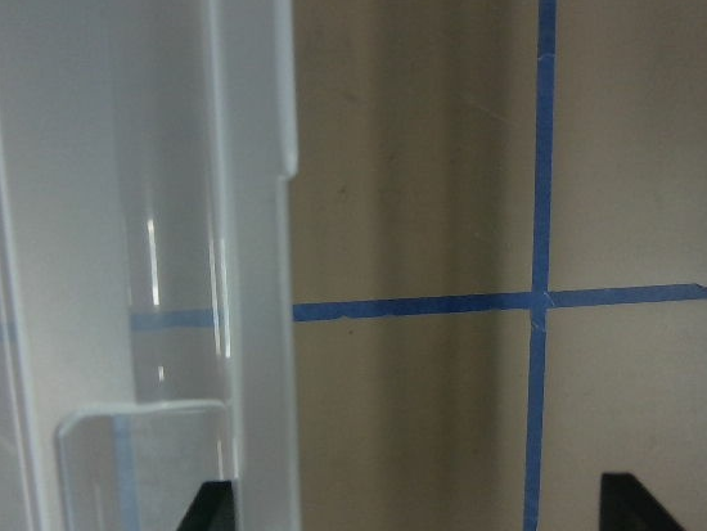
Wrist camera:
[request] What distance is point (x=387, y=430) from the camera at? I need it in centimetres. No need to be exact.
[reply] Somewhere near 35 centimetres.
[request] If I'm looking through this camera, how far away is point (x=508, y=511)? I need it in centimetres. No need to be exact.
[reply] Roughly 37 centimetres.
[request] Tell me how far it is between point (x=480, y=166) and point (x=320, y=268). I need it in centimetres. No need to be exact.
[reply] Roughly 10 centimetres in a straight line.
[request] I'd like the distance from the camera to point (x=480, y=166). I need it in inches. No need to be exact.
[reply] Estimated at 13 inches.
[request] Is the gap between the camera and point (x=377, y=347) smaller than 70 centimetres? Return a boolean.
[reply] True
